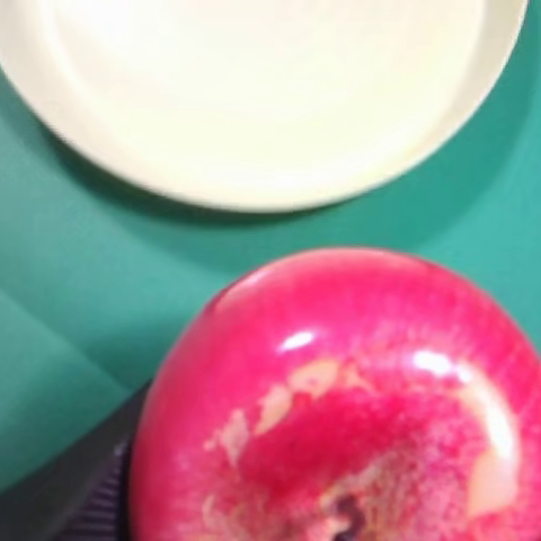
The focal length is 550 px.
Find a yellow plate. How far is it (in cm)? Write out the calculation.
Location: (189, 147)
Endpoints: (29, 106), (478, 106)
Apparent size = 478 - 29 = 449 px
Actual size ~ 15.9 cm
Distance from the camera = focal length * actual size / apparent size = 550 * 15.9 / 449 = 19.5 cm
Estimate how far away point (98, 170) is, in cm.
20.5
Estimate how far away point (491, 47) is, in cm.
21.2
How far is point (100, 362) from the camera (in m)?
0.194
